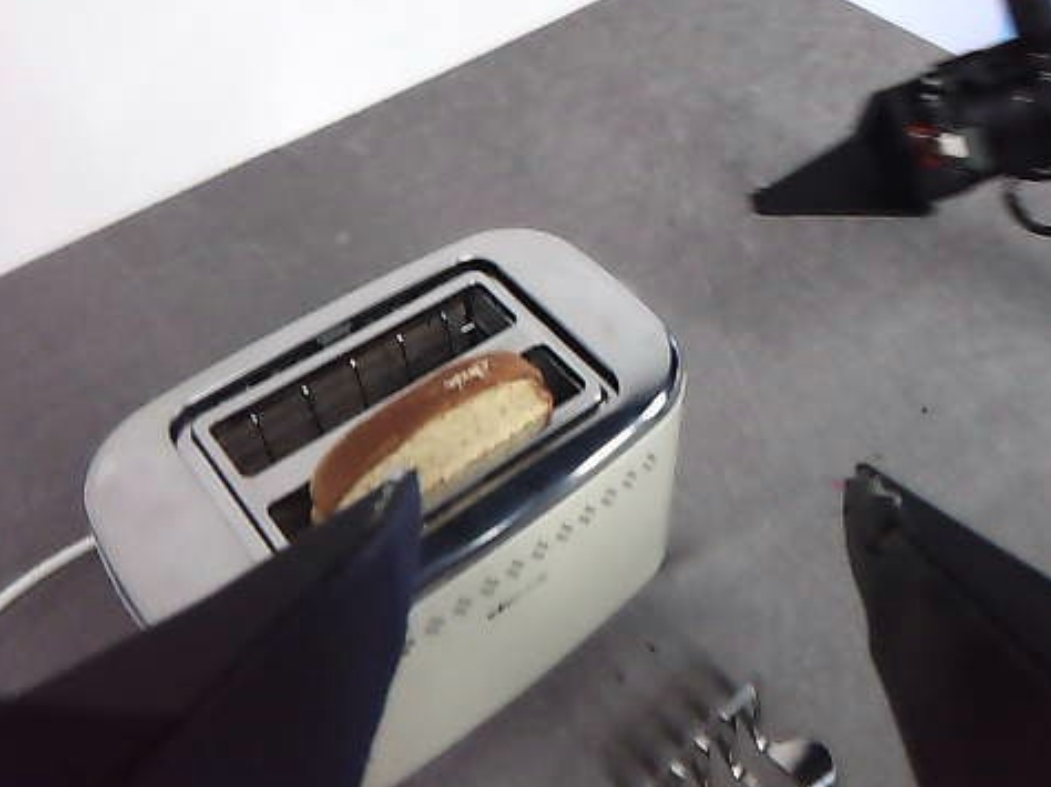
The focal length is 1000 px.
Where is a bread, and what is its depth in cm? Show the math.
Pixel: (435, 433)
Endpoints: (310, 520), (539, 372)
Span in the image = √((539 - 310)² + (520 - 372)²) = 273 px
Actual span ≈ 10.7 cm
Distance from the camera = focal length · actual span / span in the image = 1000 · 10.7 / 273 = 39.2 cm
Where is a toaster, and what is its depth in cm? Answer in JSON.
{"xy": [553, 522], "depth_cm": 42.9}
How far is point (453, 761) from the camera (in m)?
0.517
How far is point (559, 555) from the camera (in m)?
0.452
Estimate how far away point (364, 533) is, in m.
0.110
